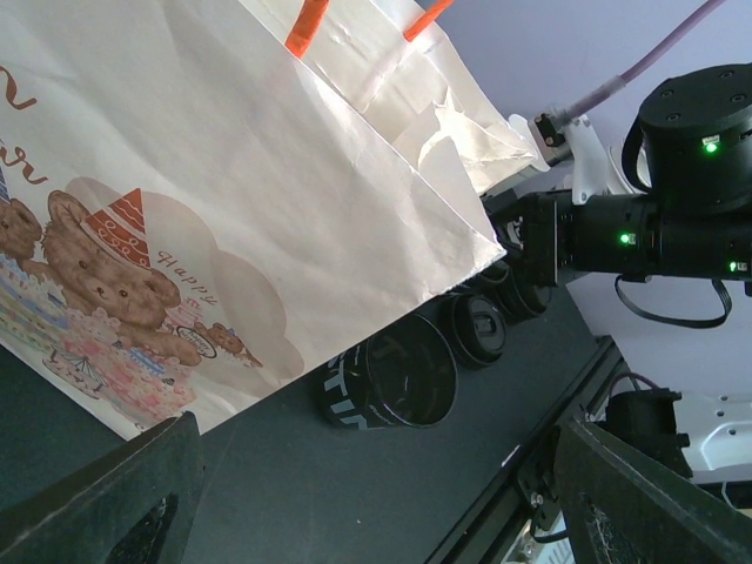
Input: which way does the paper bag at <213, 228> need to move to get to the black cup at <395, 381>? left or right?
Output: Right
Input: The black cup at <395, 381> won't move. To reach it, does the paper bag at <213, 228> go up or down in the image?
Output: Down
